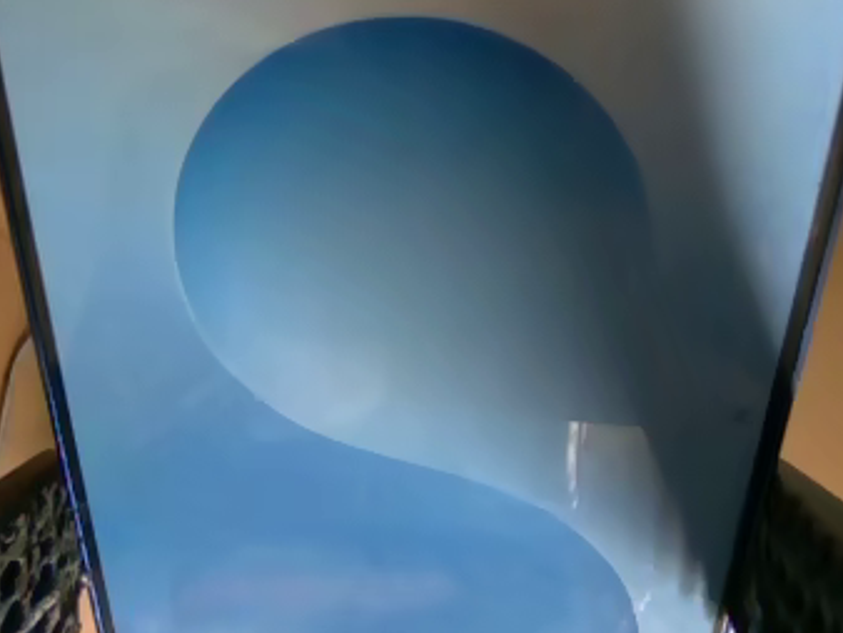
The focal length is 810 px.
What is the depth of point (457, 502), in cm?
8.6
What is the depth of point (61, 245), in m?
0.077
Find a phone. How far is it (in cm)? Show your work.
Pixel: (427, 23)
Opposite edges: (8, 211), (836, 211)
Size in the image = 836 - 8 = 828 px
Physical size ~ 7.6 cm
Distance = focal length * physical size / size in the image = 810 * 7.6 / 828 = 7.4 cm
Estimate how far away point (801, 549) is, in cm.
7.7
